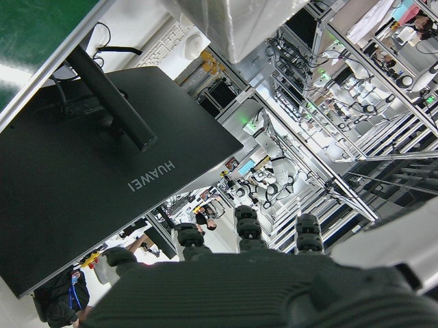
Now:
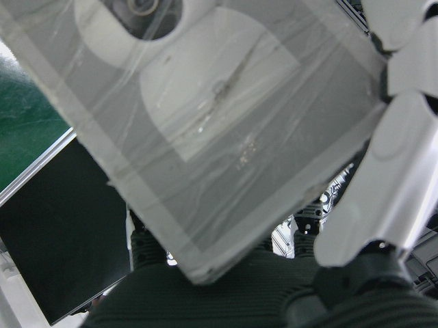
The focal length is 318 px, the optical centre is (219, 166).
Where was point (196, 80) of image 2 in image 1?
out of view
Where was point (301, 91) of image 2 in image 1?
out of view
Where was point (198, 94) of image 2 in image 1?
out of view
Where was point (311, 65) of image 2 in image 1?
out of view
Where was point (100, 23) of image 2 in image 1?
out of view
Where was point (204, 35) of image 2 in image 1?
out of view
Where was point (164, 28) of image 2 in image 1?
out of view
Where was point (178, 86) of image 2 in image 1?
out of view
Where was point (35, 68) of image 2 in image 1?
out of view
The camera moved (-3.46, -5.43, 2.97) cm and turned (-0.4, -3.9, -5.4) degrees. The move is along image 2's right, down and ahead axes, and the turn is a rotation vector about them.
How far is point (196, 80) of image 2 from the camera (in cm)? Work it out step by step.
Match in image 1: out of view, so can't triangulate
Depth: about 10.8 cm
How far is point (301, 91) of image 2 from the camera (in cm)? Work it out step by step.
Match in image 1: out of view, so can't triangulate
Depth: about 10.7 cm
